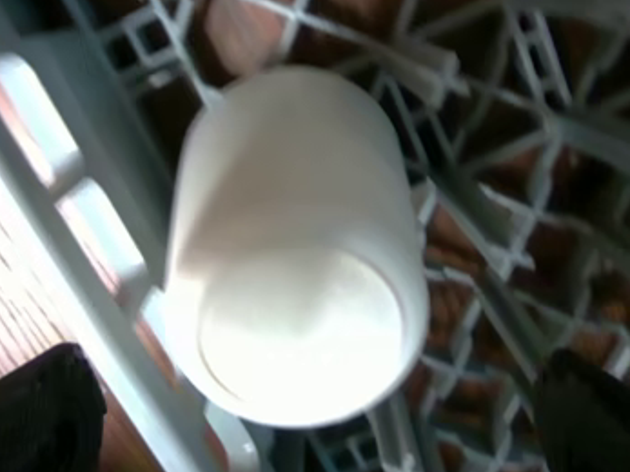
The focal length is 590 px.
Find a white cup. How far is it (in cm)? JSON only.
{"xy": [296, 289], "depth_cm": 12.2}
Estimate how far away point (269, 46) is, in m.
0.218
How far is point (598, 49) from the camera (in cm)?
22.0
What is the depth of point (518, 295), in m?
0.247
